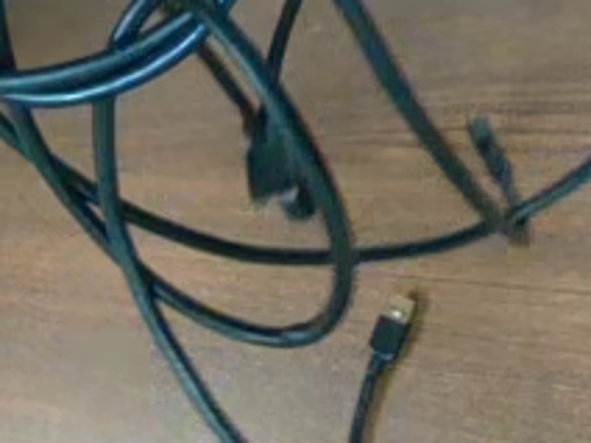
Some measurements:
At what distance from the camera does the spot at pixel (20, 374) appear?
(A) 1.029 m
(B) 0.359 m
(C) 0.608 m
Answer: C
distance from the spot at pixel (160, 413) to the spot at pixel (400, 118)?
(A) 0.415 m
(B) 0.217 m
Answer: B
Between the spot at pixel (137, 154) and the spot at pixel (400, 118), which is nearer the lens?
(A) the spot at pixel (137, 154)
(B) the spot at pixel (400, 118)
Answer: B
Calculate the distance from the spot at pixel (347, 388) to the spot at pixel (20, 374).
(A) 0.257 m
(B) 0.135 m
(C) 0.071 m
(D) 0.489 m
Answer: A
